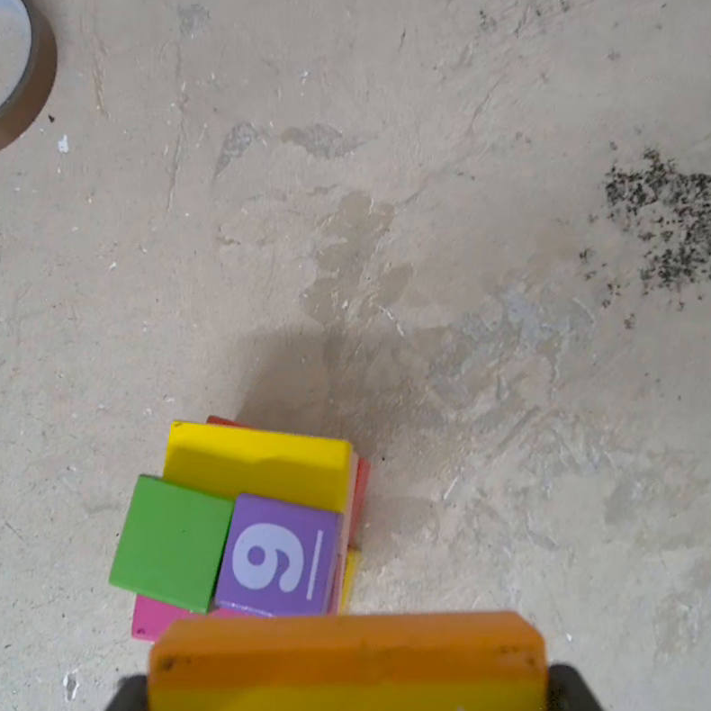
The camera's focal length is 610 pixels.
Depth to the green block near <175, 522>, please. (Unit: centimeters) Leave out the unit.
17.1
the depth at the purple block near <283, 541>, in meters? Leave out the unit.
0.166
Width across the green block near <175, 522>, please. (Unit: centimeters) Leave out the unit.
3.0
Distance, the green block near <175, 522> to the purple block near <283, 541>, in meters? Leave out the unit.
0.032
